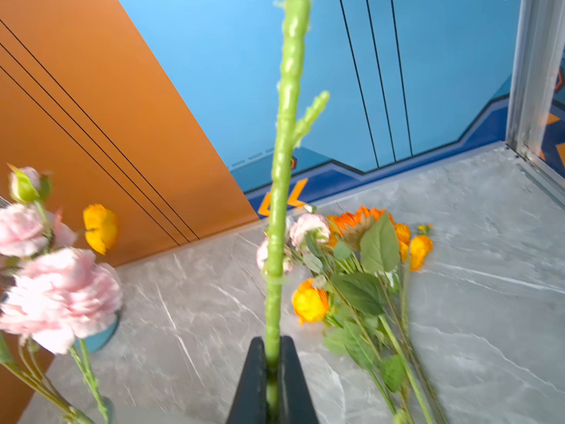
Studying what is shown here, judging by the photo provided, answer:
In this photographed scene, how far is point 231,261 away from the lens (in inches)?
24.64

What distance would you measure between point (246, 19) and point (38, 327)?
0.455 m

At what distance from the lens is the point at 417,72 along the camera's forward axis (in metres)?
0.469

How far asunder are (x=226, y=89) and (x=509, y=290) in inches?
21.16

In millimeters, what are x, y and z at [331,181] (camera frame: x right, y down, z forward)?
(117, -69, 629)

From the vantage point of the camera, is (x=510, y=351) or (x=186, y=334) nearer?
(x=510, y=351)

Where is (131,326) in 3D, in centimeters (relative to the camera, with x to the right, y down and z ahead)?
(-36.1, 25.4, 62.2)

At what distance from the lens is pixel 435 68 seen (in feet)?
1.522

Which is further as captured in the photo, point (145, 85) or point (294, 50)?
point (145, 85)

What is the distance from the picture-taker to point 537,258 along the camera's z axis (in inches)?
14.81

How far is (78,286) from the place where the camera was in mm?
195

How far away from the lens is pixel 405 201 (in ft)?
1.736

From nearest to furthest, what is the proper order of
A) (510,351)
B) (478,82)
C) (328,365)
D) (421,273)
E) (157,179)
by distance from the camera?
(510,351), (328,365), (421,273), (478,82), (157,179)

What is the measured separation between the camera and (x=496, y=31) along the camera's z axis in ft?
1.401

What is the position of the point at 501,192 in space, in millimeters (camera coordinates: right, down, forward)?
(377, -33, 460)

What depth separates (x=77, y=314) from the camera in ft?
0.624

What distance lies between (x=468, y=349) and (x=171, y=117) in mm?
607

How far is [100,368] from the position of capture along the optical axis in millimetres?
574

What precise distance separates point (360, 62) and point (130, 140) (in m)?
0.496

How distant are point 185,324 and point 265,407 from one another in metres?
0.559

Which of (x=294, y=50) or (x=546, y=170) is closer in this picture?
(x=294, y=50)

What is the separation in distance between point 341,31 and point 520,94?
1.138 feet

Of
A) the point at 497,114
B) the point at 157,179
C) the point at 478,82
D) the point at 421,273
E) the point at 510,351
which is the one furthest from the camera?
the point at 157,179
